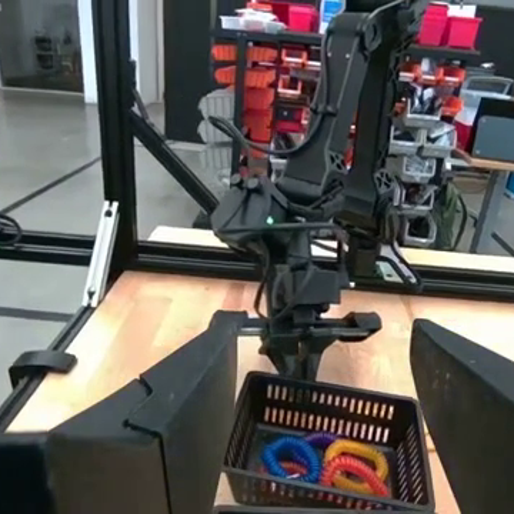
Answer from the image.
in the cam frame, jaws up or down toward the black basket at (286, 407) Down.
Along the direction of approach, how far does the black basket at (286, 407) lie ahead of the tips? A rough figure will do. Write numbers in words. Twenty-six centimetres.
